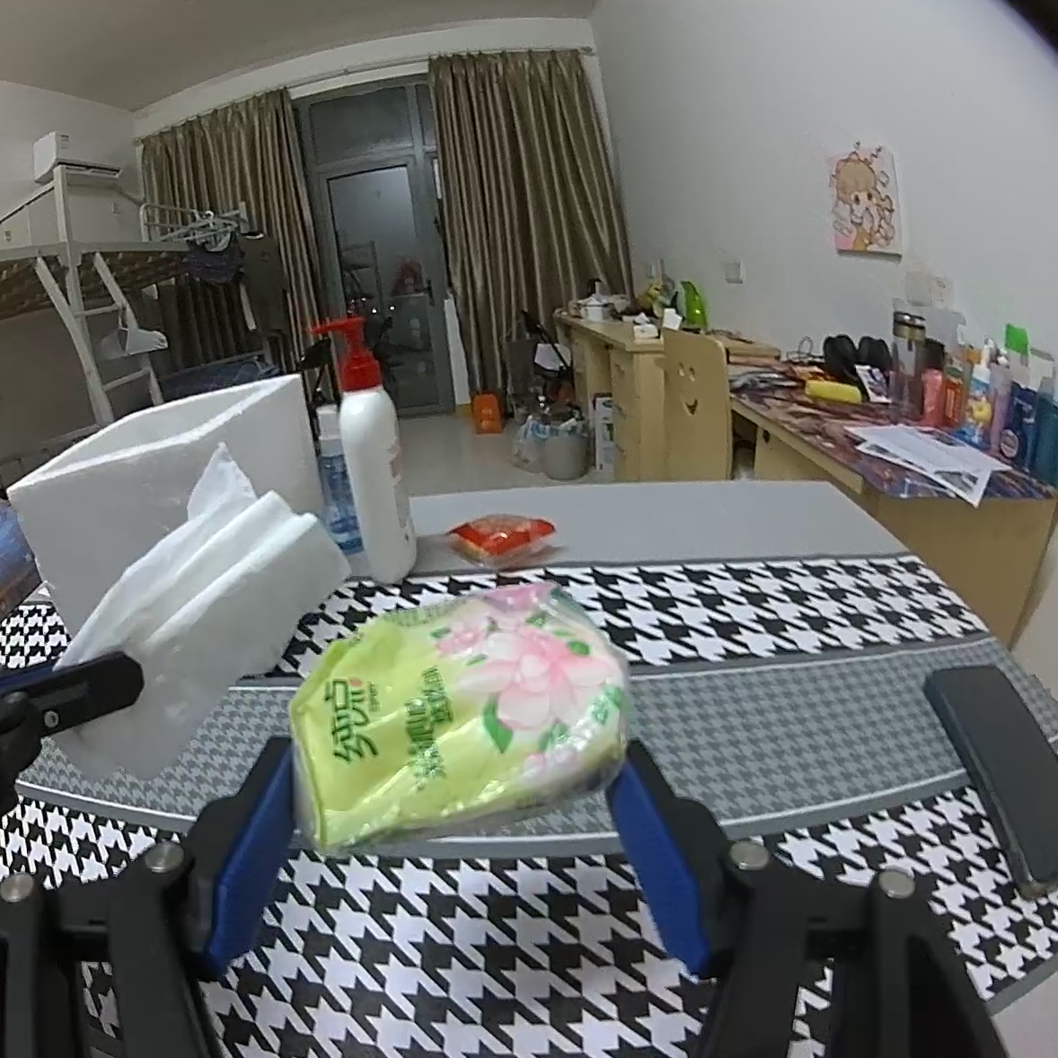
A list sorted from nearest to farthest from the camera puts the small red packet at 496,541 before the green flowered tissue pack. Is that order wrong or correct?
[A] wrong [B] correct
[A] wrong
Imagine walking toward the camera from a point far beyond both objects along its line of sight. Which would you reach second, the small red packet at 496,541 or the green flowered tissue pack?
[A] the small red packet [B] the green flowered tissue pack
[B] the green flowered tissue pack
